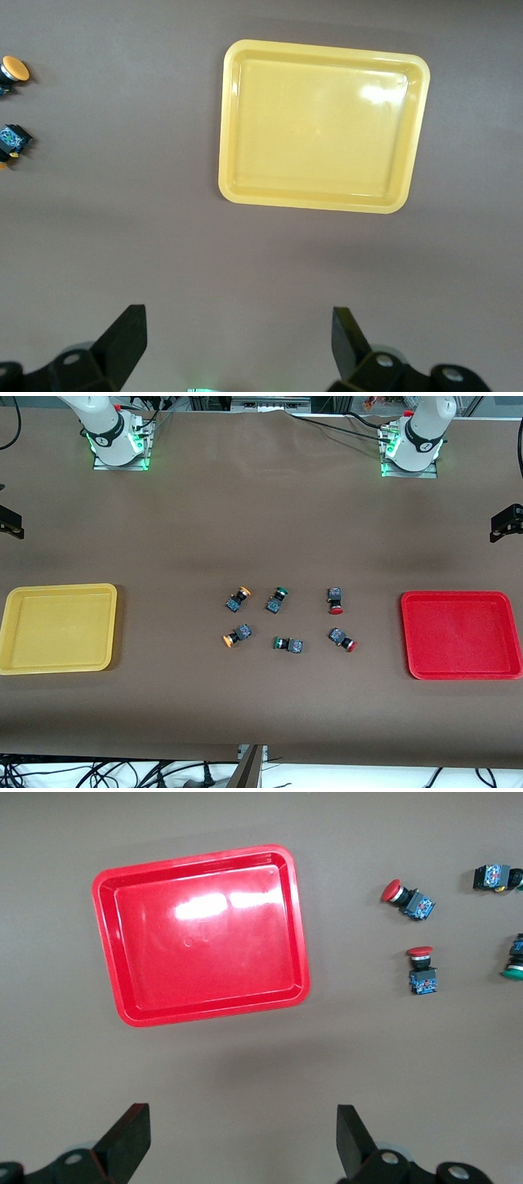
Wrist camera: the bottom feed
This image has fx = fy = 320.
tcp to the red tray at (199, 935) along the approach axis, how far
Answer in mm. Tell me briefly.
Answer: The approach-axis offset between the TCP and the red tray at (199, 935) is 394 millimeters.
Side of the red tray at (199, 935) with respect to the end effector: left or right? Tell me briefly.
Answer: With respect to the fingers, the red tray at (199, 935) is located on the left.
